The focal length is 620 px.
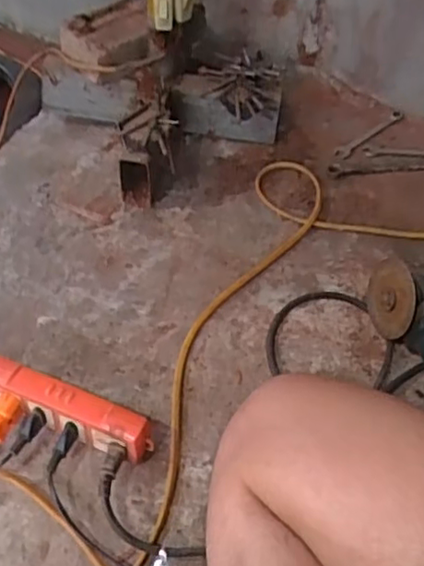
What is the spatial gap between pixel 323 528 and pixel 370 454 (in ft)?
0.216

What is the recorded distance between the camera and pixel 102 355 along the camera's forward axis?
0.734 metres

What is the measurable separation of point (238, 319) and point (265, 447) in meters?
0.307

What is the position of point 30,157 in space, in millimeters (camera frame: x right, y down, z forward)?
(-260, -178, 915)

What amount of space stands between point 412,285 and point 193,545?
0.374 metres

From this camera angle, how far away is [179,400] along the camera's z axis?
0.701 m

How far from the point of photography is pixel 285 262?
2.718 feet

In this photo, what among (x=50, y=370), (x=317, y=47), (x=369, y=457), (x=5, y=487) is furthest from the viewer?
(x=317, y=47)

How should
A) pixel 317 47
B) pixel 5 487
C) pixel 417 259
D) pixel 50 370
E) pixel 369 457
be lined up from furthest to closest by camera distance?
pixel 317 47
pixel 417 259
pixel 50 370
pixel 5 487
pixel 369 457

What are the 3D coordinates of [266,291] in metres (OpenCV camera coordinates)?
(0.071, 0.011, 0.804)

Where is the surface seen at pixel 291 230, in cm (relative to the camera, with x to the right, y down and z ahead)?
(10.9, -7.1, 85.7)

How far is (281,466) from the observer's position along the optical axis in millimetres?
466

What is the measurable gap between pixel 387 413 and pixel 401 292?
0.254 meters

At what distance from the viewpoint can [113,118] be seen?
0.929 meters

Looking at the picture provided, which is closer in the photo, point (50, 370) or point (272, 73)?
point (50, 370)

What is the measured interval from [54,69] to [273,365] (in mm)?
495

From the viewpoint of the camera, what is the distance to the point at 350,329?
770 millimetres

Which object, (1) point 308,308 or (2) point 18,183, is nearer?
(1) point 308,308

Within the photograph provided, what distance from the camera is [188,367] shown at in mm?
732

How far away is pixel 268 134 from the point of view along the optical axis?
0.925 m

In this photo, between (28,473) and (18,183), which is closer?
(28,473)

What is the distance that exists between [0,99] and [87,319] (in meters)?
0.518

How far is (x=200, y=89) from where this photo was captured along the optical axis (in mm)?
869
